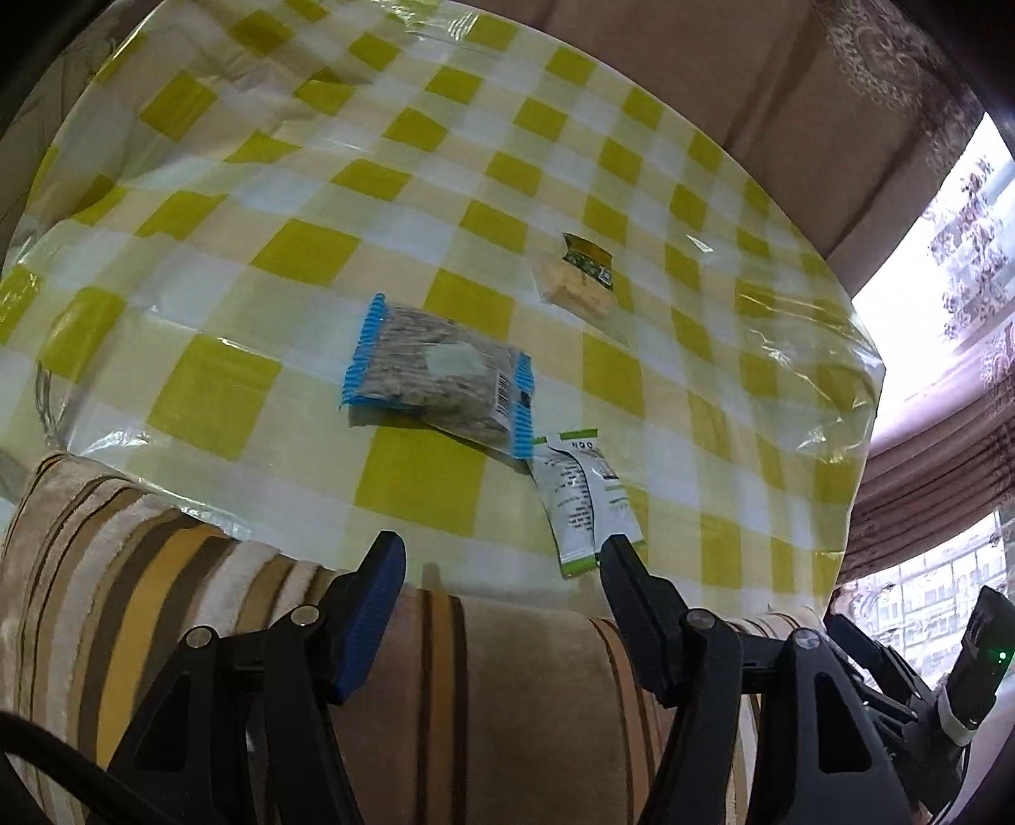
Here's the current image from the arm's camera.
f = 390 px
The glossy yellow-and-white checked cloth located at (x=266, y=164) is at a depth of 8.6 inches.
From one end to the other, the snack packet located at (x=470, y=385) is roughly 3.9 inches.
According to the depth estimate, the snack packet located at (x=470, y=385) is 7.4 inches from the camera.
